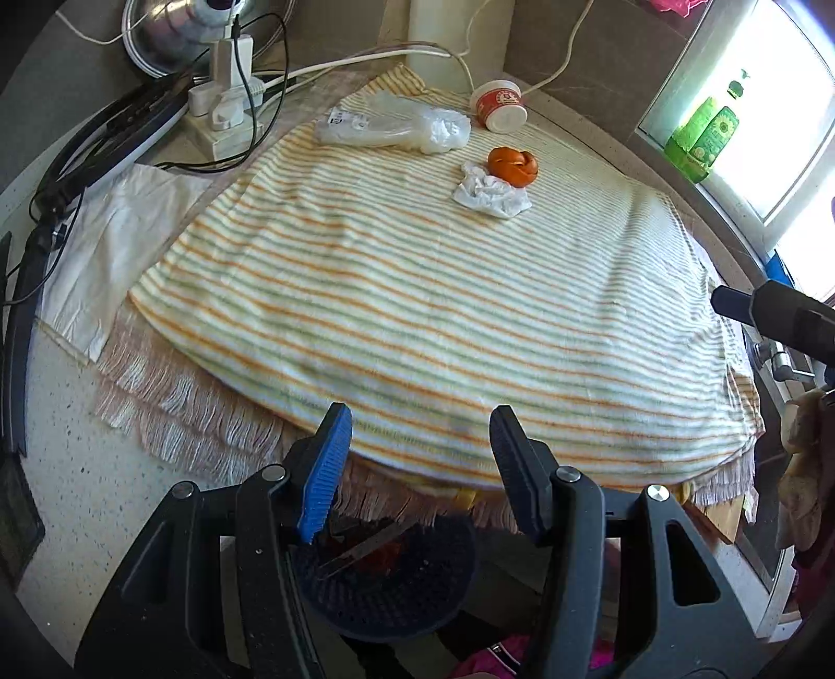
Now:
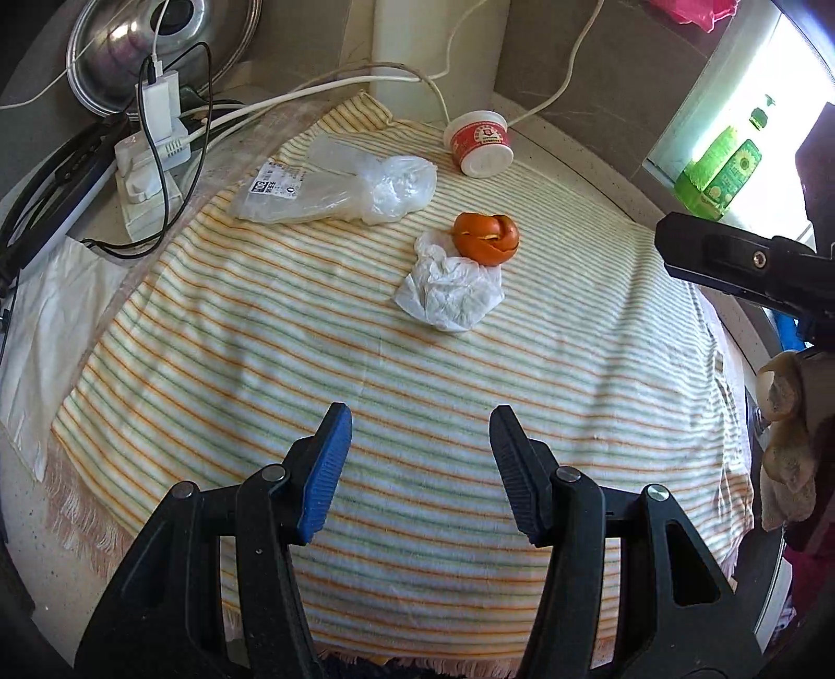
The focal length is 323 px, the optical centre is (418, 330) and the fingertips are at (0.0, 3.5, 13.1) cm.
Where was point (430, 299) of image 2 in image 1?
[479, 197]
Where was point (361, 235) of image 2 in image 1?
[419, 160]
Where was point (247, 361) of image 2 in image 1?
[347, 223]
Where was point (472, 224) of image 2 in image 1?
[503, 154]
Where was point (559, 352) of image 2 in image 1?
[577, 246]
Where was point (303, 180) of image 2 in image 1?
[369, 120]
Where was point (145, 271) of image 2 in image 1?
[235, 176]
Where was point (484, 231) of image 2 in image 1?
[513, 159]
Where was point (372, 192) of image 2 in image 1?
[430, 126]
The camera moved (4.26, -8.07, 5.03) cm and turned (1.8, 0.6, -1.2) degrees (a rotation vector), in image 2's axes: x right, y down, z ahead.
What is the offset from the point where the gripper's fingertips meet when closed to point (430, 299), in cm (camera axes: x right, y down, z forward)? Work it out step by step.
Match in image 1: (479, 197)
Lens distortion: too large to triangulate
Depth by eye ≈ 20.2 cm
Right of the camera = (x - centre x) · depth / focal length = (430 - 418) · 20.2 / 323 = 0.8 cm
Down from the camera = (y - centre y) · depth / focal length = (299 - 330) · 20.2 / 323 = -1.9 cm
Offset = (right, down, depth) - fingertips = (0.8, -1.9, 20.2) - (0.0, 3.5, 13.1) = (0.8, -5.4, 7.1) cm
Between the fingers? no
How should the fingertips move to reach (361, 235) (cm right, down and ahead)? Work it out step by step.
Match in image 1: (419, 160)
Lens distortion: too large to triangulate
Depth by eye ≈ 22.5 cm
Right of the camera ≈ -4.2 cm
Down from the camera ≈ -6.9 cm
Offset = (right, down, depth) - fingertips = (-4.2, -6.9, 22.5) - (0.0, 3.5, 13.1) = (-4.2, -10.4, 9.4) cm
Between the fingers? no
